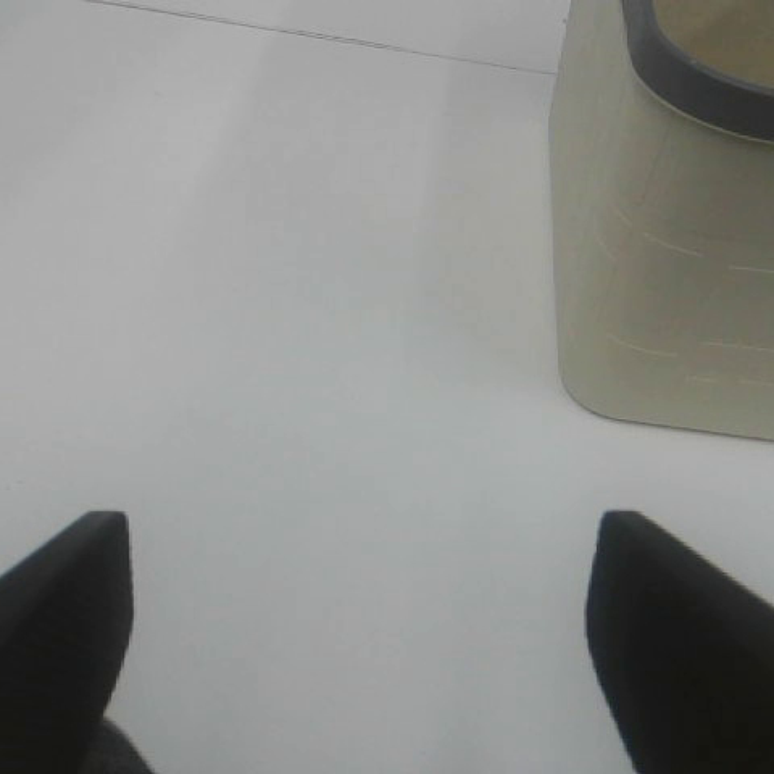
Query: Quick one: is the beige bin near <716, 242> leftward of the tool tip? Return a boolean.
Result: false
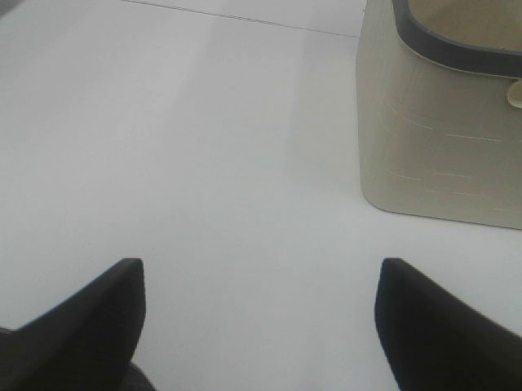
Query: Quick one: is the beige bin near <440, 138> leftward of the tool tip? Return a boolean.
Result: false
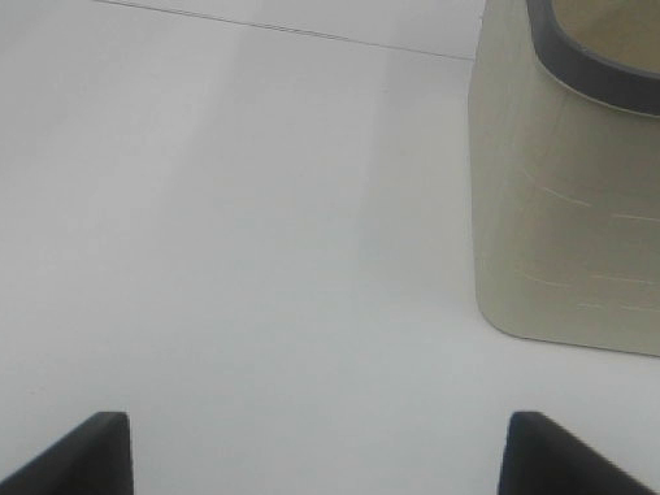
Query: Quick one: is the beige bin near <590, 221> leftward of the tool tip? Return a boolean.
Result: false
